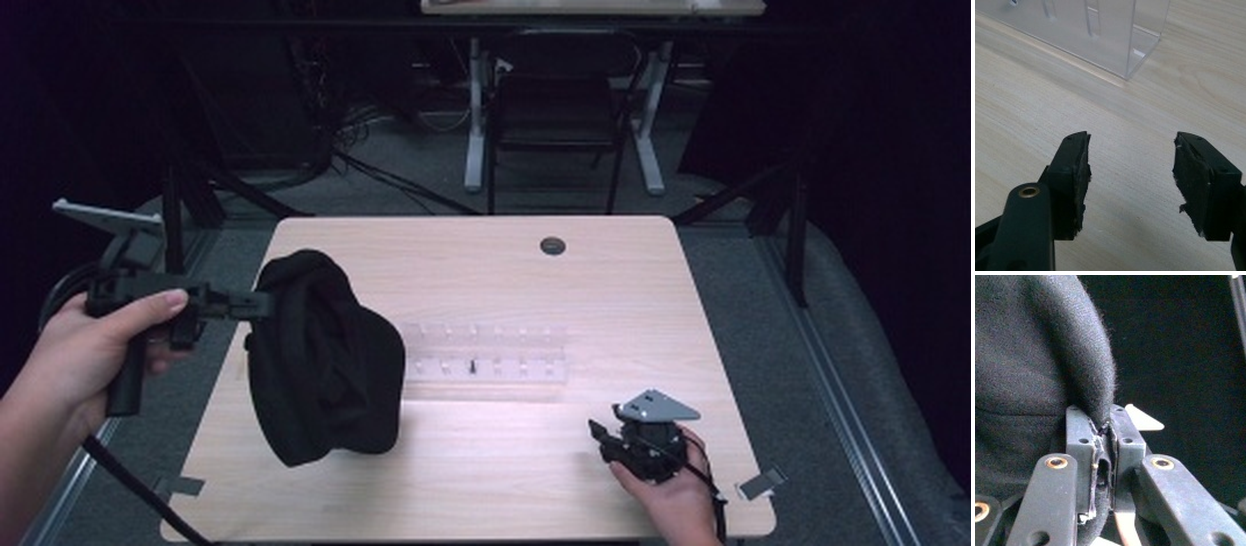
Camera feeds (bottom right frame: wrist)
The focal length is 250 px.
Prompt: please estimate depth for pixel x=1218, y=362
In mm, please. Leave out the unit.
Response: 1148

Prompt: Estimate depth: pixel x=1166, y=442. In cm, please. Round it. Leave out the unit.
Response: 129

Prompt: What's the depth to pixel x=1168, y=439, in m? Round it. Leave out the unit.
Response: 1.28

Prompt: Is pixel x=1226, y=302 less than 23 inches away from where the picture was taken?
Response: No

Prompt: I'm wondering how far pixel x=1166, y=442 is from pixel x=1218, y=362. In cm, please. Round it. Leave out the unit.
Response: 43

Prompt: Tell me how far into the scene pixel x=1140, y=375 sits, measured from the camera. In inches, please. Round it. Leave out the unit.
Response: 50

